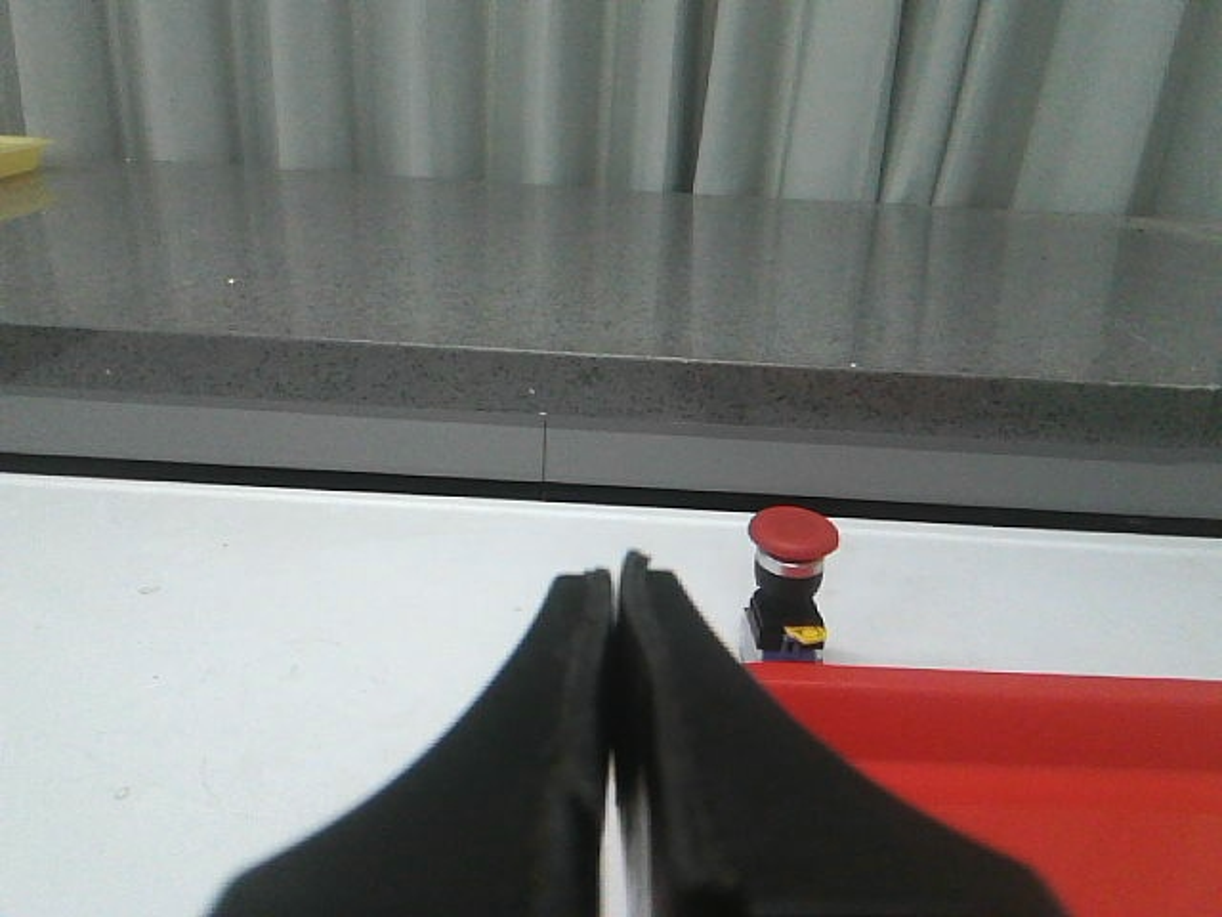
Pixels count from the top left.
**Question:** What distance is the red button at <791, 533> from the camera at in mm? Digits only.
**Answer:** 399

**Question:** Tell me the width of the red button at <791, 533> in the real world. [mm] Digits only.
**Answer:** 37

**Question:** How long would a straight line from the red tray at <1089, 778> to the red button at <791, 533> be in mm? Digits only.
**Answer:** 149

